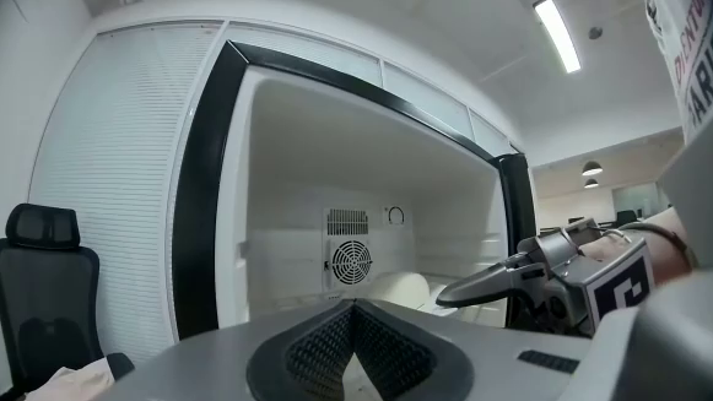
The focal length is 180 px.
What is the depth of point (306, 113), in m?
0.13
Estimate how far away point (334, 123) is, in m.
0.15
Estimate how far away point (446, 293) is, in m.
0.16
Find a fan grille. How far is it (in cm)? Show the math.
Pixel: (350, 259)
Edges: (336, 277), (366, 247)
Apparent span = √((366 - 336)² + (277 - 247)²) = 42 px
True span ≈ 8.0 cm
Depth = focal length · true span / apparent span = 180 · 8.0 / 42 = 34.3 cm
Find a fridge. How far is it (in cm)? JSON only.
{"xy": [208, 206], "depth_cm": 7.4}
